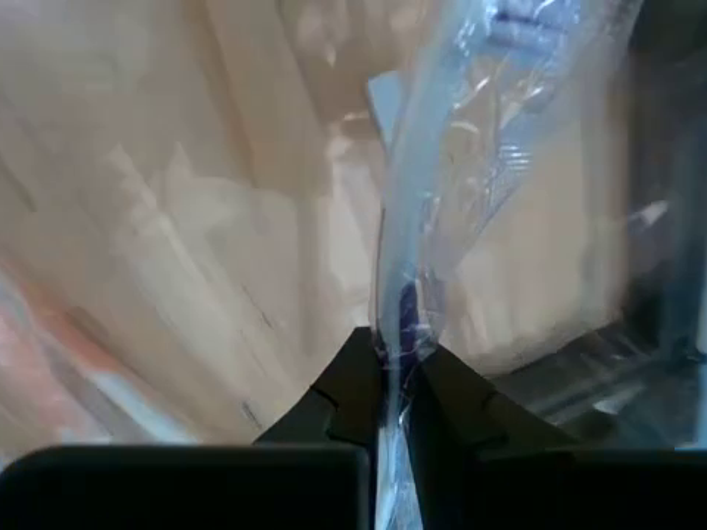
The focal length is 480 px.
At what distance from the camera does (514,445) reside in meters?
0.059

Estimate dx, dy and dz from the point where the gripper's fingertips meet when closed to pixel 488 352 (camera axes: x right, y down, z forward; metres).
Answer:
(0.046, 0.017, 0.087)

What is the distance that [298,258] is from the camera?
15.1 centimetres

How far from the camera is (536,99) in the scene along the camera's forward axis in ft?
0.493

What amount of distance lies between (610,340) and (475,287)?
0.259 feet

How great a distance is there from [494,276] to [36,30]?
0.153m

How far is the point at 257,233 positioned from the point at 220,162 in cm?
2.4

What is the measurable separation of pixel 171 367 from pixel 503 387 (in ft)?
0.440

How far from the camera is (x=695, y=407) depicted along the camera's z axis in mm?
224

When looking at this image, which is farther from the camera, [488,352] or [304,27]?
[488,352]

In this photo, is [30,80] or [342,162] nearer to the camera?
[30,80]

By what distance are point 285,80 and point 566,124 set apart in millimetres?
94

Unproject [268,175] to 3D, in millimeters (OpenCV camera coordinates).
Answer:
(-24, -25, 135)

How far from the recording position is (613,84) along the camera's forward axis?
156mm

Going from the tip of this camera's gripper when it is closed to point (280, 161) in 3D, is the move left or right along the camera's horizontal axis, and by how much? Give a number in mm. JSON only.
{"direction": "left", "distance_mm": 29}

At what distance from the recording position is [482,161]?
0.507 ft

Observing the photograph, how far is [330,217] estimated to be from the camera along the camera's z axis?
146 millimetres

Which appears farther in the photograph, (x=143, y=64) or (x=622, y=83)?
(x=622, y=83)

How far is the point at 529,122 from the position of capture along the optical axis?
15.3cm

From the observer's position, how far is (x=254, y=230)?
0.465 feet

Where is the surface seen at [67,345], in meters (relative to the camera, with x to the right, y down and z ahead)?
(-0.082, 0.023, 0.134)

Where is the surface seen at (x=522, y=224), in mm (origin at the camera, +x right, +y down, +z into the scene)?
(59, -14, 169)

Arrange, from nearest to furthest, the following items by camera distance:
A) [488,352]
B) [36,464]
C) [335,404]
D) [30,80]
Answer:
1. [36,464]
2. [335,404]
3. [30,80]
4. [488,352]

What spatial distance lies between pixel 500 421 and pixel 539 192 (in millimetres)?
119

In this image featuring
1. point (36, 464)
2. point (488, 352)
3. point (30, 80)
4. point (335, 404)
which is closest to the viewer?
point (36, 464)

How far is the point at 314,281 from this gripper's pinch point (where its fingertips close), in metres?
0.053

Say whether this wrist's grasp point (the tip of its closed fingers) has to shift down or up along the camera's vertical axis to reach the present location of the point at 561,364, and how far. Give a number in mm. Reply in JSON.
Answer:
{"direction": "down", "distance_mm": 24}
